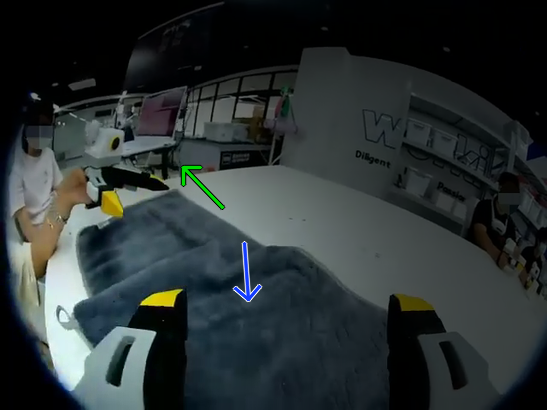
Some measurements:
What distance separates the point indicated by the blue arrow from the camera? roughly 0.21 m
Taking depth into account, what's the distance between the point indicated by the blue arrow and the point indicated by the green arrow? roughly 3.00 m
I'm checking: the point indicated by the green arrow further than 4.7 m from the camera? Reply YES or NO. NO
